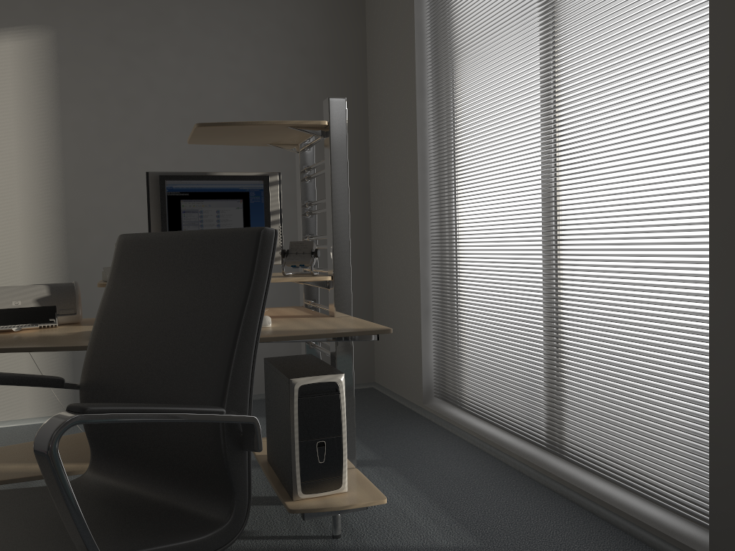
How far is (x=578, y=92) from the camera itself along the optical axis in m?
2.63

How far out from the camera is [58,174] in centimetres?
378

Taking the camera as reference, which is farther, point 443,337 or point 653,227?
point 443,337

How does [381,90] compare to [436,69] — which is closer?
[436,69]

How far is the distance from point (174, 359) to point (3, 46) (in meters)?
3.28

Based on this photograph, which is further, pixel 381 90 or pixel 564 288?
pixel 381 90

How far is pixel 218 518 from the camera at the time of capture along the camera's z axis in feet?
3.90

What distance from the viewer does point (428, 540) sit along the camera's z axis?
7.07 ft

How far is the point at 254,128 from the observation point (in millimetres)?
2426

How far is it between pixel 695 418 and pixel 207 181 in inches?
75.7

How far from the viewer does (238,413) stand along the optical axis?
3.85ft

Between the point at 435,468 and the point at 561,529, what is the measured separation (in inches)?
29.0

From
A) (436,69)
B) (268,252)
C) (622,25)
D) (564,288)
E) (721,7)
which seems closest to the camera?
(268,252)

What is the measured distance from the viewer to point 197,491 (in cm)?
125

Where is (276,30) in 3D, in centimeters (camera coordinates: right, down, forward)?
(-60, -161, 419)

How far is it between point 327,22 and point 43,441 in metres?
3.96

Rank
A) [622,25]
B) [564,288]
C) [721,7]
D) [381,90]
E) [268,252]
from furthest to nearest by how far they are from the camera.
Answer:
[381,90] → [564,288] → [622,25] → [721,7] → [268,252]

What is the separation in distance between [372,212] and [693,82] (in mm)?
2557

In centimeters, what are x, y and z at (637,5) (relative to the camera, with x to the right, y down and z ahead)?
(93, -93, 219)

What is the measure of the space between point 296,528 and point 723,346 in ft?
4.99

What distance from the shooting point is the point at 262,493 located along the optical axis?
2597 millimetres

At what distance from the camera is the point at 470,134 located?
3480mm

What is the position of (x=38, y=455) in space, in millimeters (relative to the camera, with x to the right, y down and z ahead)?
(-449, 245, 868)
